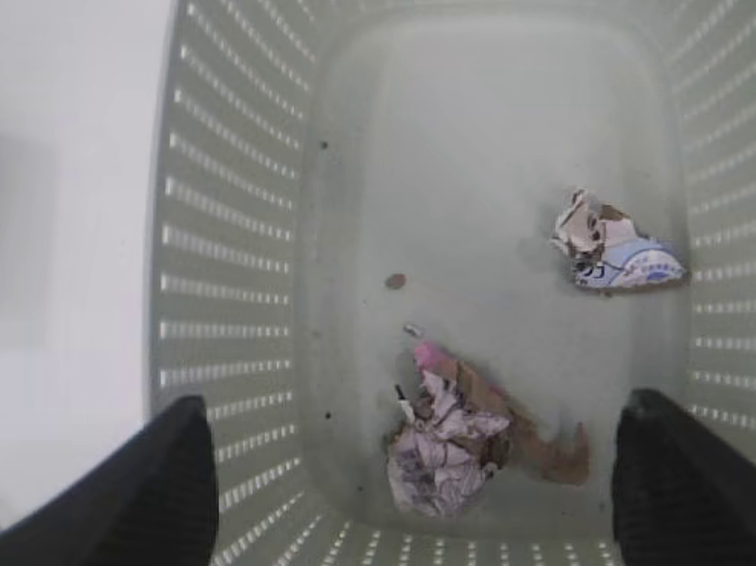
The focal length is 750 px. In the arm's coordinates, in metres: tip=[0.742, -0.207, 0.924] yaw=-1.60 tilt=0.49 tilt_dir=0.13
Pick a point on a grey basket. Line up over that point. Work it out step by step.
Grey basket: pixel (231, 224)
Where the gripper would land: (434, 362)
Gap right in the image ≈ -0.055 m
Gap up in the image ≈ 0.040 m
Image right, in the arm's axes = (cos(yaw), sin(yaw)) = (cos(-1.60), sin(-1.60)) = (-0.029, -1.000)
Image up, in the arm's axes = (-sin(yaw), cos(yaw)) = (1.000, -0.029)
Move = gap right * image right + gap up * image up = -0.055 * (-0.029, -1.000) + 0.040 * (1.000, -0.029) = (0.042, 0.054) m
New position = tip + move = (0.742, -0.207) + (0.042, 0.054) = (0.784, -0.153) m
Length of the move = sqrt(0.042^2 + 0.054^2) = 0.068 m
Already lined up (within 0.02 m)? 0.068 >= 0.02, so no
